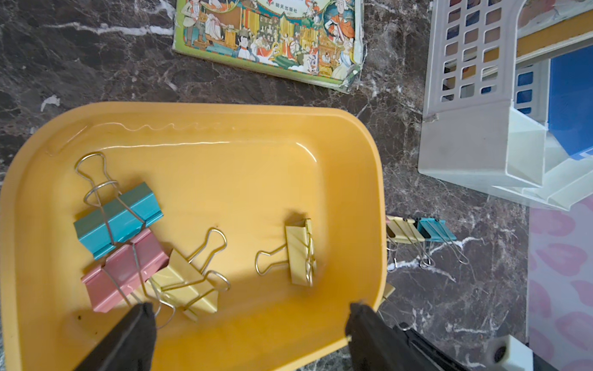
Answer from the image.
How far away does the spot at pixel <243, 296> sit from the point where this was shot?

Its depth is about 25 cm.

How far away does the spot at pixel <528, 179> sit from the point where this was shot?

Its depth is about 37 cm.

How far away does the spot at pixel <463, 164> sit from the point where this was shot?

Its depth is about 34 cm.

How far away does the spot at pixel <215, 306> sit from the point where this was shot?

Its depth is about 21 cm.

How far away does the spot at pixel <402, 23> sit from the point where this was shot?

Its depth is about 36 cm.

